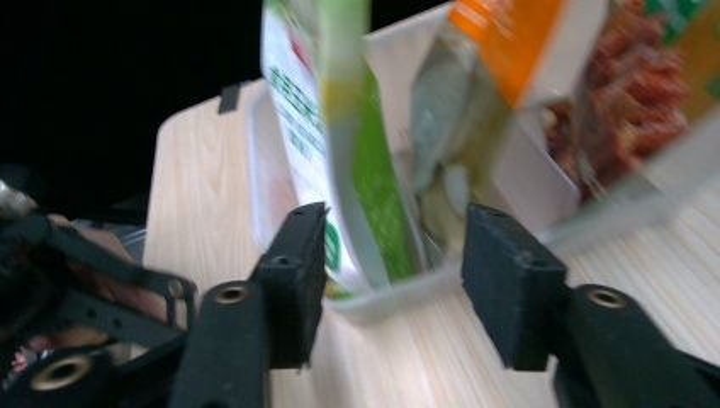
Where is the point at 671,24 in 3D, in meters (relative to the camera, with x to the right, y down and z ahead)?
(0.130, -0.075, 0.153)

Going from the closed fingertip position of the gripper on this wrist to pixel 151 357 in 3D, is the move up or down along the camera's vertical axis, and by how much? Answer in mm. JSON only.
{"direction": "down", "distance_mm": 20}

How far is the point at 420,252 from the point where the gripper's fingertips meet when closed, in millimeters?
89

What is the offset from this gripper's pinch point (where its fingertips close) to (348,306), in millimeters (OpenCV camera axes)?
(-14, 44, 68)

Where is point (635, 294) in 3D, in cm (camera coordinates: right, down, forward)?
(14.8, 4.9, 19.6)

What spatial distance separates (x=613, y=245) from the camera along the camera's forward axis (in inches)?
8.43

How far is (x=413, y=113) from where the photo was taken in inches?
9.44

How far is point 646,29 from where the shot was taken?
0.170m

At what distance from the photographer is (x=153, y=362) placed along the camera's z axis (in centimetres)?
6.2

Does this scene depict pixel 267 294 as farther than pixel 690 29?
No

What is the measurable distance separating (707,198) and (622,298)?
218mm

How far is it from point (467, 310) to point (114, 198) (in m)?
1.165

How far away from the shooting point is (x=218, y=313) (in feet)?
0.206

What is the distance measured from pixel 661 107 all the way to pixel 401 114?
158 millimetres

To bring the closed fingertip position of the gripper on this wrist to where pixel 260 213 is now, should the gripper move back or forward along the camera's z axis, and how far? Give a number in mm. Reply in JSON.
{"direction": "forward", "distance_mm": 65}

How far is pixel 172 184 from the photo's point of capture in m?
0.351

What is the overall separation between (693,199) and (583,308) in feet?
0.731

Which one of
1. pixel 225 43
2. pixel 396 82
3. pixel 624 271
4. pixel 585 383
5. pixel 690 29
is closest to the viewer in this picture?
pixel 585 383

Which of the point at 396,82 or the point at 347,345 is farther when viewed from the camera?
the point at 396,82

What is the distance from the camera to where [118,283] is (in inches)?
5.80

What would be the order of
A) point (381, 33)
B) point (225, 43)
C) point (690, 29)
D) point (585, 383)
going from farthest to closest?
point (225, 43) > point (381, 33) > point (690, 29) > point (585, 383)

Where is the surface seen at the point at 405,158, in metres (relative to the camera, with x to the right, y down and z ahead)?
(0.036, -0.035, 0.290)

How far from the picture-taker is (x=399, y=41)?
0.235 metres

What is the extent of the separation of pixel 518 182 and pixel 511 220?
15.3cm

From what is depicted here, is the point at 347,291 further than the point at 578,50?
No

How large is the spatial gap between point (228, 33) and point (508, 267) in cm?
78.3

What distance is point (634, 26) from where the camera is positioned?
0.594 feet
